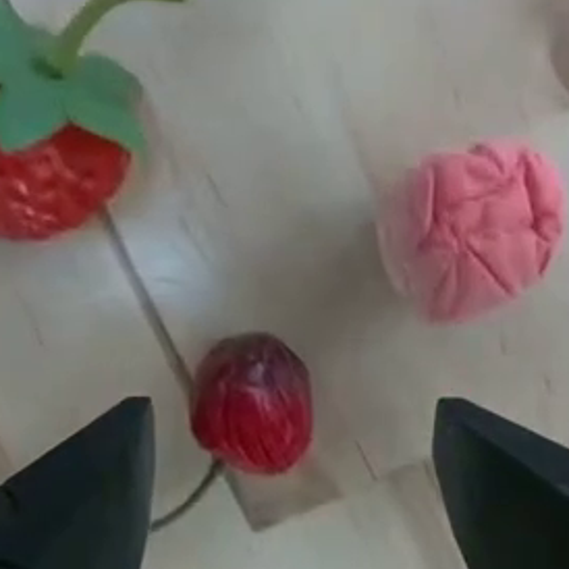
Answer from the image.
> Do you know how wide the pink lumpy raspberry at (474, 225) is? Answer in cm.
2.6 centimeters
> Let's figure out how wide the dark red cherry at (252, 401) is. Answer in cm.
1.9 centimeters
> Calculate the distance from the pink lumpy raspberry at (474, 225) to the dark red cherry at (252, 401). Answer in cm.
4.2 centimeters
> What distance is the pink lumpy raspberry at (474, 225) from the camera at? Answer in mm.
91 millimeters
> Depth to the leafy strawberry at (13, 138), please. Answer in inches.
3.3 inches
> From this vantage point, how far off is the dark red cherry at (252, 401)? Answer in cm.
10.6 centimeters
